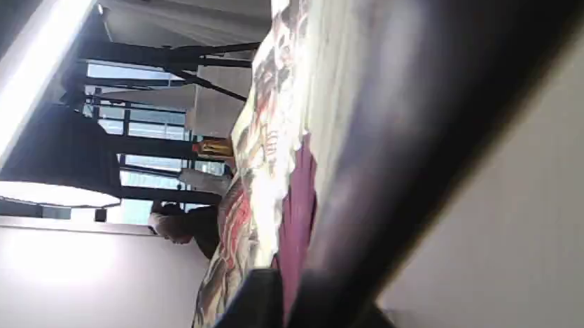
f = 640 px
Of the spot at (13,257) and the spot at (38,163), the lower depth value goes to the spot at (38,163).
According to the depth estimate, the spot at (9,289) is 424 cm from the camera.
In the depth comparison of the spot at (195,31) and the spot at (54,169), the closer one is the spot at (195,31).
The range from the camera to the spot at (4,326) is 406 cm.
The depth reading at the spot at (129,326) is 418 cm.
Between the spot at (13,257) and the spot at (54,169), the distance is 106 cm.
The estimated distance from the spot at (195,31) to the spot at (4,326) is 234 cm.
